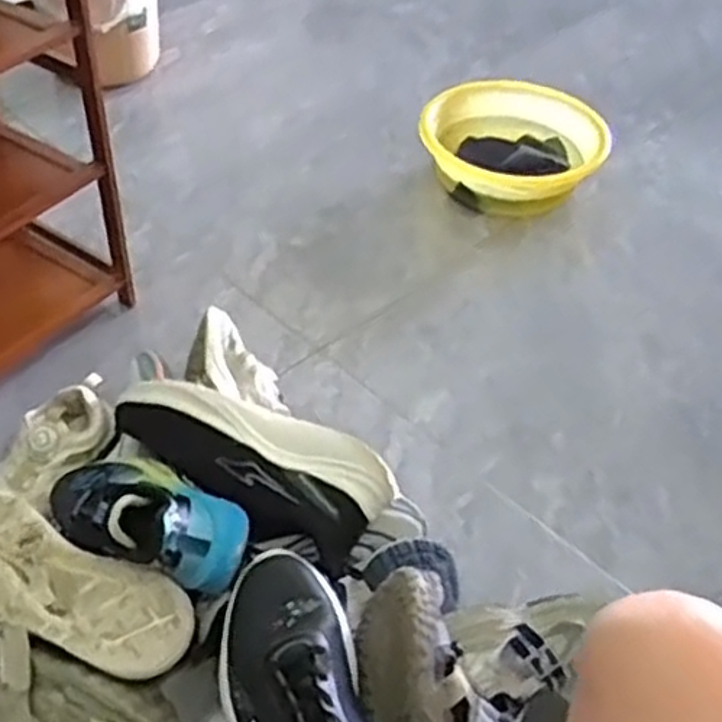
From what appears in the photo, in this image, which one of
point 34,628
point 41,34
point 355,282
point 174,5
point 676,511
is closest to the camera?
point 34,628

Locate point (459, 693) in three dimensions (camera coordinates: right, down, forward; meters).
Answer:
(0.079, 0.267, 0.745)

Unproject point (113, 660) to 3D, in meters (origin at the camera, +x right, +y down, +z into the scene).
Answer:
(-0.216, 0.261, 0.803)

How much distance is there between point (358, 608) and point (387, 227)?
0.688 meters

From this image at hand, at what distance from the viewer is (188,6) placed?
1709 mm

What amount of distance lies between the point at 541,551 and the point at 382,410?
0.808ft

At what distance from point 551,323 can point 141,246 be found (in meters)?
0.592

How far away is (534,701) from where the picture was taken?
2.761 feet

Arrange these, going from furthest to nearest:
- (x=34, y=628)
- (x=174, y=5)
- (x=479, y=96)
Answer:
(x=174, y=5), (x=479, y=96), (x=34, y=628)

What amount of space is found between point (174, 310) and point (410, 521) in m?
0.502

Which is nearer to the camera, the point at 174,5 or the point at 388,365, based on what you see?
the point at 388,365

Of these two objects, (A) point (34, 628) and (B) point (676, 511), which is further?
(B) point (676, 511)

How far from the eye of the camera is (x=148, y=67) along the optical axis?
1.630 m

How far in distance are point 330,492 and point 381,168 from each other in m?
0.773

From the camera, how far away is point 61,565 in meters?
0.839

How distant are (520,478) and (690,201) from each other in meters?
0.660

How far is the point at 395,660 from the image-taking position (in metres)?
0.756

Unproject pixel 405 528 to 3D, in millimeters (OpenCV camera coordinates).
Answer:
(45, 170, 933)

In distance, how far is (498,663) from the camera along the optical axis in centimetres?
80.8

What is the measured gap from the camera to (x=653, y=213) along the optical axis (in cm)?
147.5

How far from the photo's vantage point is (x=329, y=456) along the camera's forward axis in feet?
2.756

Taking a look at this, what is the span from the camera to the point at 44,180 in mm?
1119

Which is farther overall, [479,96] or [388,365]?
[479,96]
